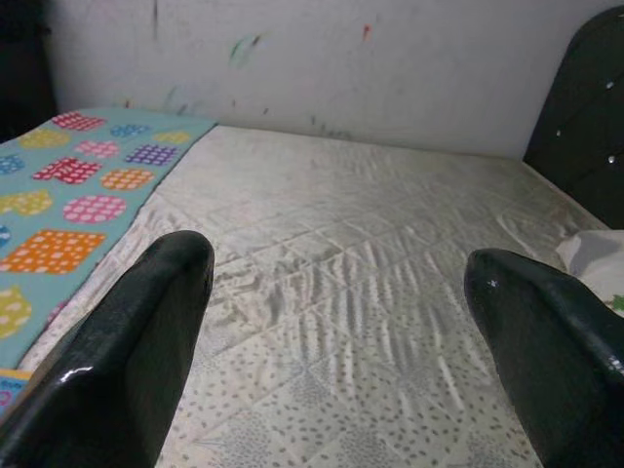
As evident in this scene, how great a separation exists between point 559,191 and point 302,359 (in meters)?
1.142

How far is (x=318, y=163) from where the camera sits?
1259 millimetres

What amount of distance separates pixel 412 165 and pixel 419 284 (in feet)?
2.274

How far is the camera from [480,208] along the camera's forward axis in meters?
1.122

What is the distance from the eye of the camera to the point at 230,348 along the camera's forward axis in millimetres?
575

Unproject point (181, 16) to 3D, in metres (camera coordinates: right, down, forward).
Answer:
(-0.453, -0.737, 1.337)

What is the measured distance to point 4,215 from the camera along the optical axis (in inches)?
31.74

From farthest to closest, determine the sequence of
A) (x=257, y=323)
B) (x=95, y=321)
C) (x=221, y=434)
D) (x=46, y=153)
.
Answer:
(x=46, y=153)
(x=257, y=323)
(x=221, y=434)
(x=95, y=321)

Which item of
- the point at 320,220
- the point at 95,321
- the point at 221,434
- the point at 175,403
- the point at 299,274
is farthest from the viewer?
the point at 320,220

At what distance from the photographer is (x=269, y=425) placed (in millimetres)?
478

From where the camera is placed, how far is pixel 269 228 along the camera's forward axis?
88.1 cm

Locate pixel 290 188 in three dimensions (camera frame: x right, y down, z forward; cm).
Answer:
(-6.9, -12.1, 107.2)

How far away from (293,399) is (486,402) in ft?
0.875

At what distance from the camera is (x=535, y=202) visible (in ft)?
3.959

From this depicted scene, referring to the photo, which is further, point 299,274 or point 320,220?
point 320,220

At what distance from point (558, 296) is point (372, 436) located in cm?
47.5

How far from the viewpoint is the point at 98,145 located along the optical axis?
1.151m

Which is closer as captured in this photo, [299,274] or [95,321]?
[95,321]

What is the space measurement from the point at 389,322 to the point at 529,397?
60.5 centimetres

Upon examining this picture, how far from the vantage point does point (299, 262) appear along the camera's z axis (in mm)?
779

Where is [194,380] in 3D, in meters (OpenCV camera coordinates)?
(-0.160, 0.195, 0.521)

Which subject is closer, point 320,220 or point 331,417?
point 331,417

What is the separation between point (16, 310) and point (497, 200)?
1.180m
